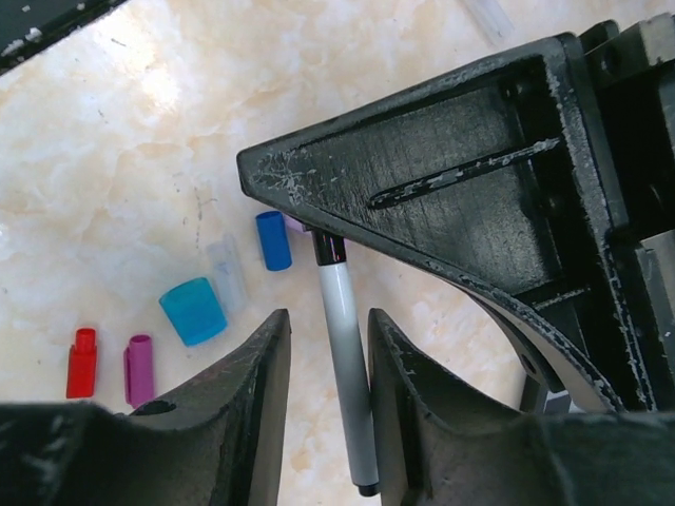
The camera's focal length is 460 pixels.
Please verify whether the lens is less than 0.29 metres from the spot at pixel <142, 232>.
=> Yes
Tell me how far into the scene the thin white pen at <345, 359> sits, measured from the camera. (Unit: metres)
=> 0.130 metres
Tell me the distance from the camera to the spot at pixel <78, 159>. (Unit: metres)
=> 0.207 metres
